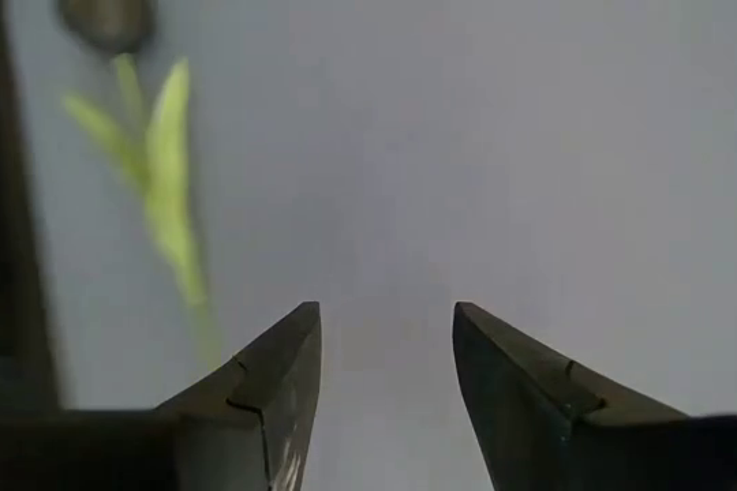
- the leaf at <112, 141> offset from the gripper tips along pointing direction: 0.113 m
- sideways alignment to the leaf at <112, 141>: 0.121 m left
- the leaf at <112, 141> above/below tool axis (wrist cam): 0.031 m up
